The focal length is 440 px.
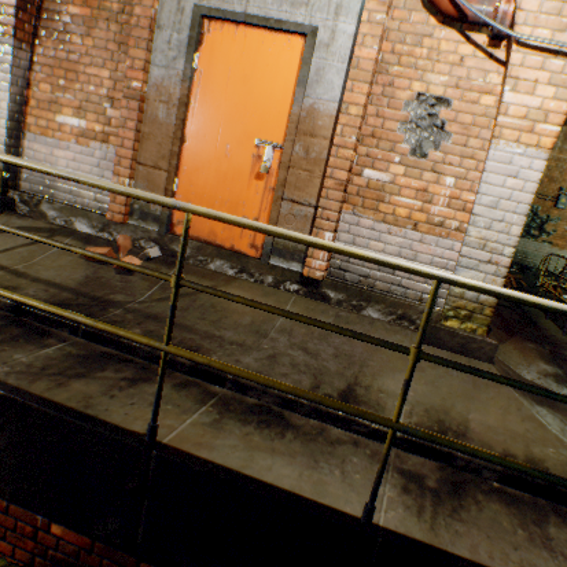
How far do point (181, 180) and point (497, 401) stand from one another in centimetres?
365

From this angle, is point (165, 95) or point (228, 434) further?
point (165, 95)

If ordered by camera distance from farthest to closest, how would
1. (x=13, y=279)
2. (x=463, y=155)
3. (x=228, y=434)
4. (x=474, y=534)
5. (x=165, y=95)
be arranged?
(x=165, y=95) → (x=13, y=279) → (x=463, y=155) → (x=228, y=434) → (x=474, y=534)

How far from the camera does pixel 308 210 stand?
4.25 m

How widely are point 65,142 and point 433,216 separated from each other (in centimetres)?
405

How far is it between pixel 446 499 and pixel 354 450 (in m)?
0.61

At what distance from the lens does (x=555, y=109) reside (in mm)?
3281

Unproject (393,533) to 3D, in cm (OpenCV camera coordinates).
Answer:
(55, 125, 213)

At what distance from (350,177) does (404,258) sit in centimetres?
93

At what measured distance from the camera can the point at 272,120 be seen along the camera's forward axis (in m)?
4.25

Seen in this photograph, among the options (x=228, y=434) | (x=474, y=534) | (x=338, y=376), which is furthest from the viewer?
(x=338, y=376)

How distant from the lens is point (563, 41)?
314 cm

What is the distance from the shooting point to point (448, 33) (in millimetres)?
3669

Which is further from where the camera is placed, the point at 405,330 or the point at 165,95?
the point at 165,95

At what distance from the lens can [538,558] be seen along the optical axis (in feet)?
6.95

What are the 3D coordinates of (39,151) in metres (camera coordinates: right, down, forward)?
(-2.69, -1.47, 5.28)

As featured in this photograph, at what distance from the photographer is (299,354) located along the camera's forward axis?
368 cm

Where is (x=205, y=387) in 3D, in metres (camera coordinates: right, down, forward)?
(-0.54, 0.74, 3.21)

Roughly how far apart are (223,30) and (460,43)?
221 centimetres

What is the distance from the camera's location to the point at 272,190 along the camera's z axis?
4359mm

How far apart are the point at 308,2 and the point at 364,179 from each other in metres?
1.64

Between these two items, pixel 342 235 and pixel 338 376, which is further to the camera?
pixel 342 235

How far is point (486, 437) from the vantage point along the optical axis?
2.98 m
